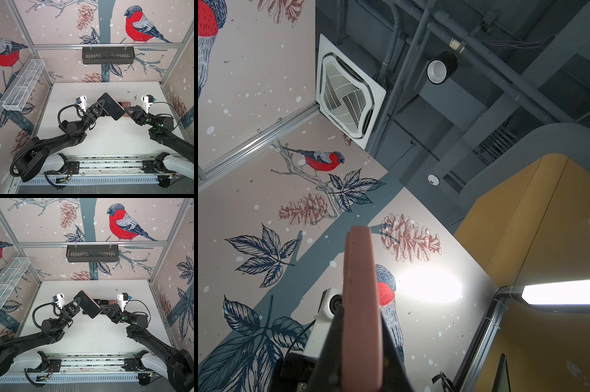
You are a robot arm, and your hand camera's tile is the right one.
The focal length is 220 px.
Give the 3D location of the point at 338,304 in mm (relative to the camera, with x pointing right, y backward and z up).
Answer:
(-70, -267, -125)

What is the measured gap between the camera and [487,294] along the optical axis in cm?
88.5

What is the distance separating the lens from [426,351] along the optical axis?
0.721 m

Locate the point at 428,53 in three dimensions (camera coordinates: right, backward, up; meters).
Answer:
(0.281, -1.994, 1.175)

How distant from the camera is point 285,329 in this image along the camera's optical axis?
1.921 feet

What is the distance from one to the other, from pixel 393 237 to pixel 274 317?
43.6cm

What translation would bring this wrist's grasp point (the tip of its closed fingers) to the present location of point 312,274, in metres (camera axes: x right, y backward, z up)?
(-0.240, -0.569, -0.179)

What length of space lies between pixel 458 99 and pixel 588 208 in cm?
119.6

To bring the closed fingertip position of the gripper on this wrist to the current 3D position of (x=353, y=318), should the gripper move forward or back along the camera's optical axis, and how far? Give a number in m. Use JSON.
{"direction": "back", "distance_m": 0.026}

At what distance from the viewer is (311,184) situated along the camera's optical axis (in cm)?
77.3

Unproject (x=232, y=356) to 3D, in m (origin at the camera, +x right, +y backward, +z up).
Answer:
(-0.424, -0.523, -0.396)

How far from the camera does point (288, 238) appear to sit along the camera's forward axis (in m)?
0.675

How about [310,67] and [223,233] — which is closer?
[223,233]

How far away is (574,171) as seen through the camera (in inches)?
58.34

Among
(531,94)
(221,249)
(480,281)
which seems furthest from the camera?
(531,94)

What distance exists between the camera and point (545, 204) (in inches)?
51.54

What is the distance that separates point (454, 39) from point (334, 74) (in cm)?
131.7

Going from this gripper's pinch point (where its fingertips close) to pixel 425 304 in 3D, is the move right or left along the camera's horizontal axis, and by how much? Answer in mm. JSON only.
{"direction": "right", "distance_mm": 113}

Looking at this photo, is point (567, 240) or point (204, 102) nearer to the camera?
point (204, 102)

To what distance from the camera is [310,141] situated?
0.848 m

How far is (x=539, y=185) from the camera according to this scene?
4.619 feet

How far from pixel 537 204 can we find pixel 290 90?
131.4 cm

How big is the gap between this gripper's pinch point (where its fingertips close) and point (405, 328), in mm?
709

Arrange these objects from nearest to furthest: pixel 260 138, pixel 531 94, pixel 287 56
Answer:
1. pixel 287 56
2. pixel 260 138
3. pixel 531 94

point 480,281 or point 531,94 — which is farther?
point 531,94

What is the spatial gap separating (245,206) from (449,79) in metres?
1.915

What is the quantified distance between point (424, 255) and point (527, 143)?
1.299 metres
